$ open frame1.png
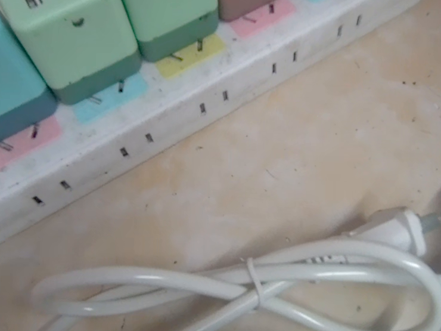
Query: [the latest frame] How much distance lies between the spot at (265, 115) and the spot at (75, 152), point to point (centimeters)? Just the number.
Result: 9.5
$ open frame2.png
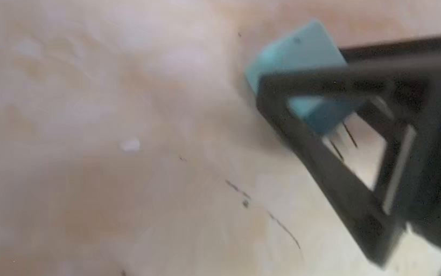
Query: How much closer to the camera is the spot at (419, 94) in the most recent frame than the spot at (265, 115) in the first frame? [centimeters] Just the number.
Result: 11.6
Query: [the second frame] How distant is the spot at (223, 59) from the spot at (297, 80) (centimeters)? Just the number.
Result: 4.7
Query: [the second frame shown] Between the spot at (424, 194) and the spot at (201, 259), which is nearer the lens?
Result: spot at (424, 194)
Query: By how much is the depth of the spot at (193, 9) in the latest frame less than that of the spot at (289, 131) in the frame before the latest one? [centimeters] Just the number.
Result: 3.5
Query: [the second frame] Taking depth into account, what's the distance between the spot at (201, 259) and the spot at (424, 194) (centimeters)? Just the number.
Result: 9.0
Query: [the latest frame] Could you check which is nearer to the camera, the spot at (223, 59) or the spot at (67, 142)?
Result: spot at (67, 142)
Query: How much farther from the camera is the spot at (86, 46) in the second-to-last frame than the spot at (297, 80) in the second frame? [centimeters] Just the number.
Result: 3.6
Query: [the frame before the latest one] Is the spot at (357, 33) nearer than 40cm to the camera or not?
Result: Yes
